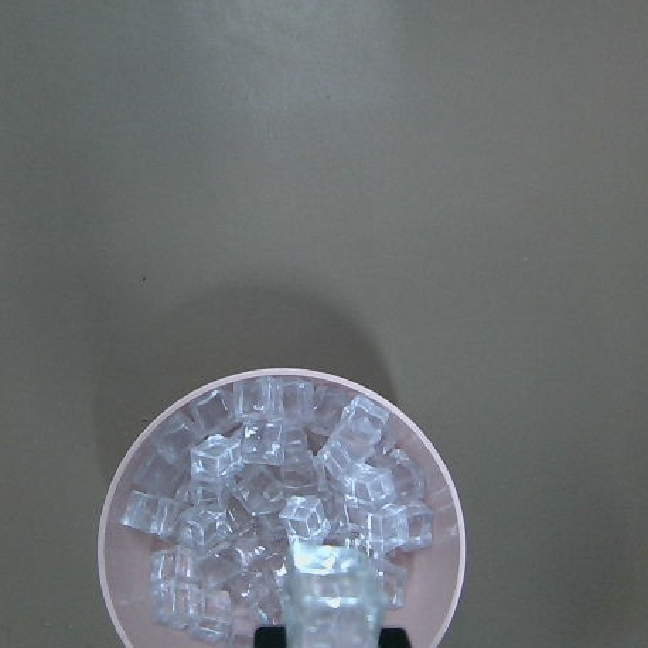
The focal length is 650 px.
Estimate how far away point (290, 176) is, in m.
0.436
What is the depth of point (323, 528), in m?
0.389
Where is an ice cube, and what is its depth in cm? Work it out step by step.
Location: (306, 517)
Edges: (280, 519), (326, 519)
Size in pixels = 326 - 280 = 46 px
Physical size ≈ 2.7 cm
Distance from the camera = focal length · physical size / size in pixels = 650 · 2.7 / 46 = 38.2 cm
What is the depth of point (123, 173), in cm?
43.4
